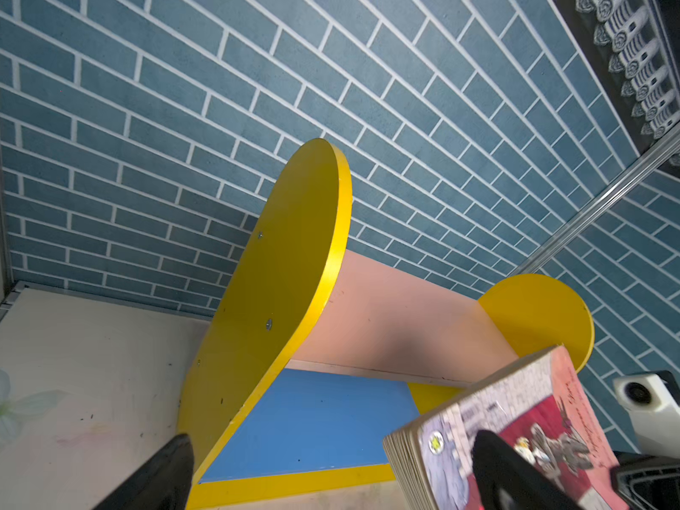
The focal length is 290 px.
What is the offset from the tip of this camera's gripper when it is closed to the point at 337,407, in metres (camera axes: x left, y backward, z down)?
(0.001, -0.461, 0.227)

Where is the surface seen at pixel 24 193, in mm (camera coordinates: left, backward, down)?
(524, -469, -97)

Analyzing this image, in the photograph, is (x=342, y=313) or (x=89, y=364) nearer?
(x=342, y=313)

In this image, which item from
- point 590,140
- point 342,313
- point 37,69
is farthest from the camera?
point 590,140

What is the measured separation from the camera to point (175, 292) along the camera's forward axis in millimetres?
662

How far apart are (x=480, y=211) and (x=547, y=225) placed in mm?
255

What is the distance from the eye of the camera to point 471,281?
918 mm

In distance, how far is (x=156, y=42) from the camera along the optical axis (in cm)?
40.7

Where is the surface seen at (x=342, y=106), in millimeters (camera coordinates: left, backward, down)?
(-3, -517, -238)

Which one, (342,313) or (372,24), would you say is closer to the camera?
(342,313)

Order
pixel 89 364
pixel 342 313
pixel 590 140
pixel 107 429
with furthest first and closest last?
pixel 590 140 > pixel 89 364 > pixel 107 429 > pixel 342 313

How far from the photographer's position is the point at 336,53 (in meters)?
0.471

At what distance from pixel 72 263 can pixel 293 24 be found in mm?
584

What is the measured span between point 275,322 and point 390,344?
14.3cm

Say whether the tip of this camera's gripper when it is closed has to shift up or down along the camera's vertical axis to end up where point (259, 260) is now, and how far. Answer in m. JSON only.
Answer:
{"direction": "up", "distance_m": 0.051}

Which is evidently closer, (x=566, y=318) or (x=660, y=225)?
(x=566, y=318)

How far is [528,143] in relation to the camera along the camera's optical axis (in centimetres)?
66.2

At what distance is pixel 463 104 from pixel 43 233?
81.3 centimetres

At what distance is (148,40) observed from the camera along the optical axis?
404mm

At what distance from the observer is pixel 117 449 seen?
1.431ft

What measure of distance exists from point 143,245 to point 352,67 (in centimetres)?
50.5

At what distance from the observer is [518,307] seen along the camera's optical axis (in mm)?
559

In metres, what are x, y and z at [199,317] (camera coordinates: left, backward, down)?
(0.355, -0.704, 0.149)

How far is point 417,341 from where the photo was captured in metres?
0.359

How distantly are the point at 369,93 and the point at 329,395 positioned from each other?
531mm

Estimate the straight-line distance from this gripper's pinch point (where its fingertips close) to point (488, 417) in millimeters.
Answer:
168

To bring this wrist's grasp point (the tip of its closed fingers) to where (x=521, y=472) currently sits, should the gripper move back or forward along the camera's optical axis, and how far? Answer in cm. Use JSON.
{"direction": "back", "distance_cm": 2.0}
